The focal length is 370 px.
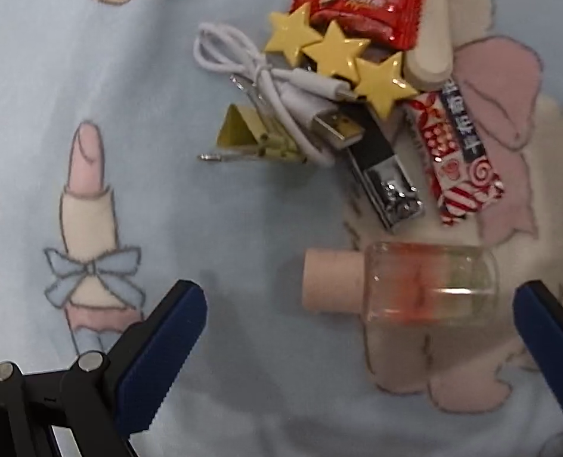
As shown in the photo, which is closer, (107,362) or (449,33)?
(107,362)

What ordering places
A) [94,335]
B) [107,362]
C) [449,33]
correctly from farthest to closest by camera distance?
[94,335], [449,33], [107,362]

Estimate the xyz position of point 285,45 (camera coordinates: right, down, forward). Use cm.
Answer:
(-0.1, -6.3, 11.6)

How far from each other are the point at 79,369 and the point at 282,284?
74 mm

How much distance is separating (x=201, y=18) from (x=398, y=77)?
79 millimetres

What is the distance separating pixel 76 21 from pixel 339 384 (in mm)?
184

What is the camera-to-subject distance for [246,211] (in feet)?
0.41

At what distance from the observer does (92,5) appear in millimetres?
123

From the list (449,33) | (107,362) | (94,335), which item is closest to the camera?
(107,362)

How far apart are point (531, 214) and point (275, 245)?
100mm

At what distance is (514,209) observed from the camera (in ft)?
0.39

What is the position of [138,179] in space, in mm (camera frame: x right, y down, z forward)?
(-53, -16, 127)

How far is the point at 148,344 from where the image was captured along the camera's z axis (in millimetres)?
88

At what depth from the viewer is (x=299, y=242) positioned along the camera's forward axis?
0.414 ft

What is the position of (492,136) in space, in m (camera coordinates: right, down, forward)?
(0.079, -0.034, 0.119)

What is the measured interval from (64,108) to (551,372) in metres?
0.19

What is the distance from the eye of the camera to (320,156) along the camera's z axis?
0.11 metres

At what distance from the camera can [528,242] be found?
12.1 cm

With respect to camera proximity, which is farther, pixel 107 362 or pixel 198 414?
pixel 198 414

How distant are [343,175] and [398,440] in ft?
0.36

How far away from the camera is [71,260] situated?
0.13 metres

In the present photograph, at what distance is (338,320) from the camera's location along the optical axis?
0.13 m
